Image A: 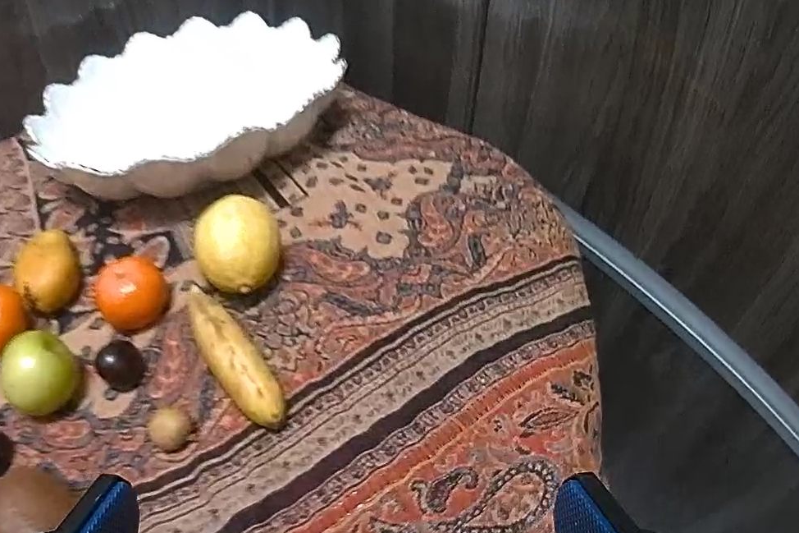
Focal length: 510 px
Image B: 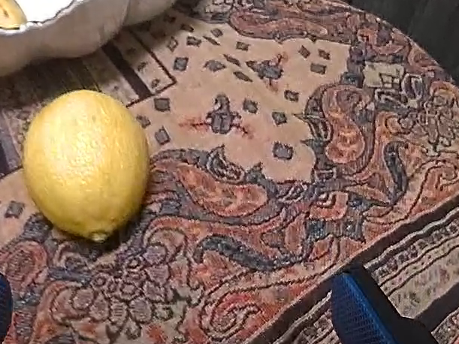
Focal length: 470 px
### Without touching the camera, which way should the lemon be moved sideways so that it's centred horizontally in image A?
right

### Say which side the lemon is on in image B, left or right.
left

